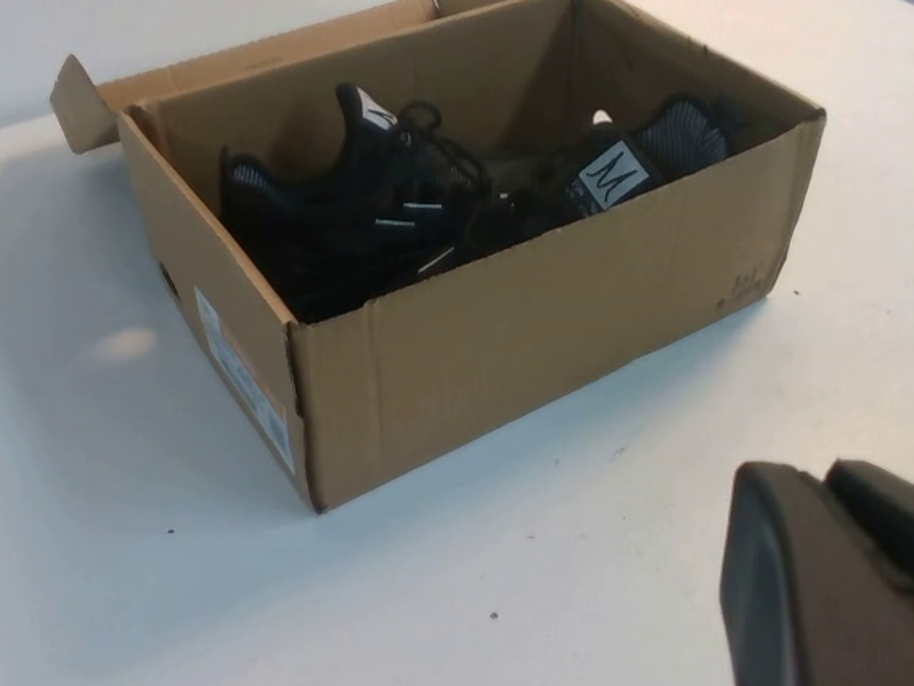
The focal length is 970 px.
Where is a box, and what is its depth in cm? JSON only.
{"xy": [538, 318], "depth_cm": 47.7}
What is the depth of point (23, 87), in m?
0.753
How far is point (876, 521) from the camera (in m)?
0.095
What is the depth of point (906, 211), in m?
0.660
